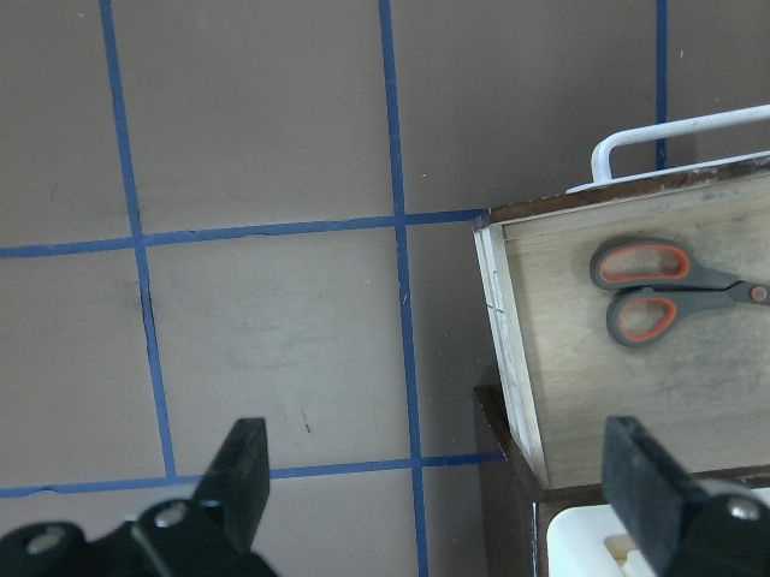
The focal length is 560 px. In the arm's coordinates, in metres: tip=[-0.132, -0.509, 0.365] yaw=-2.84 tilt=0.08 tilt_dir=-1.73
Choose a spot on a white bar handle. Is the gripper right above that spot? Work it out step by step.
White bar handle: pixel (739, 117)
Spot straight below the gripper: (403, 275)
Error right in the picture: about 0.220 m
Error up in the picture: about 0.117 m
Picture right, in the arm's axes = (cos(yaw), sin(yaw)) = (cos(-2.84), sin(-2.84)) = (-0.955, -0.297)
Picture up, in the arm's axes = (-sin(yaw), cos(yaw)) = (0.297, -0.955)
Move = error right * picture right + error up * picture up = 0.220 * (-0.955, -0.297) + 0.117 * (0.297, -0.955) = (-0.175, -0.177) m
Goal = tip + move = (-0.132, -0.509) + (-0.175, -0.177) = (-0.307, -0.686) m
Length of the move = sqrt((-0.175)^2 + (-0.177)^2) = 0.249 m
Lined up (within 0.02 m)? 0.249 >= 0.02, so no
